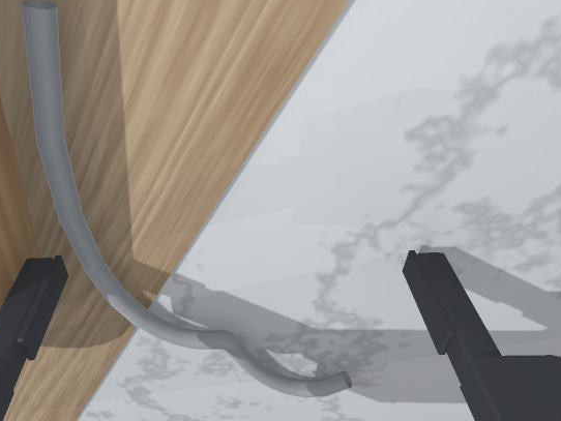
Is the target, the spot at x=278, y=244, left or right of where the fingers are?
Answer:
right
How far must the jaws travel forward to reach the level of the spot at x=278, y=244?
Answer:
approx. 7 mm
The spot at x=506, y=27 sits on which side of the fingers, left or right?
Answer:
right
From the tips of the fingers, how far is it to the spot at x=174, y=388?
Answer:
approx. 96 mm
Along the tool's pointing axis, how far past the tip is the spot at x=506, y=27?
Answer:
approx. 6 mm
